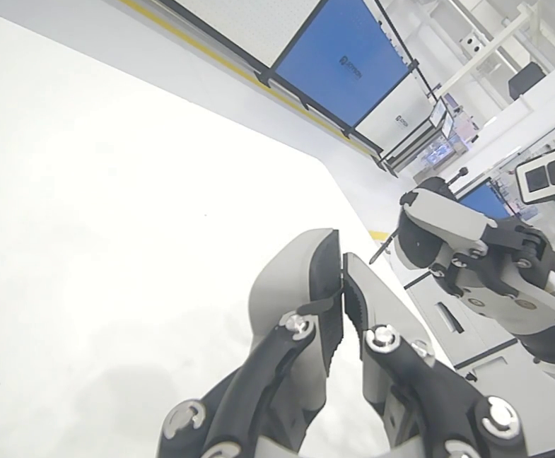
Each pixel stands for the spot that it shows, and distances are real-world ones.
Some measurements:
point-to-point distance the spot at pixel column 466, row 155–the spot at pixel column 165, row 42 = 3.04 meters
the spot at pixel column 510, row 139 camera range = 2.93 meters
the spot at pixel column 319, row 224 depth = 0.57 meters
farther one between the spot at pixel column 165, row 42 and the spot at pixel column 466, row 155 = The spot at pixel column 466, row 155
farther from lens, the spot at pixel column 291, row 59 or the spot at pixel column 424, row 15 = The spot at pixel column 424, row 15
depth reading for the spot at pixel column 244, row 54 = 2.39 meters
